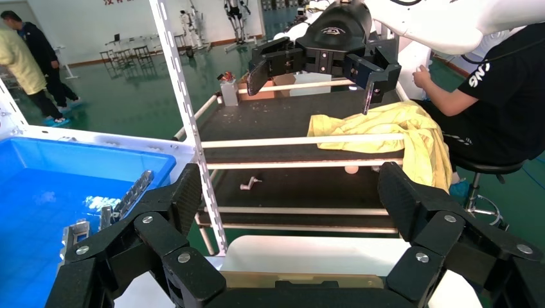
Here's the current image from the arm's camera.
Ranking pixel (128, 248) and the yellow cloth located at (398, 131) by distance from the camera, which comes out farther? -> yellow cloth located at (398, 131)
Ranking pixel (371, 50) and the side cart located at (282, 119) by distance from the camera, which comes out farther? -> side cart located at (282, 119)
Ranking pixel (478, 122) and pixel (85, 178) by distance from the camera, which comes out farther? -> pixel (478, 122)
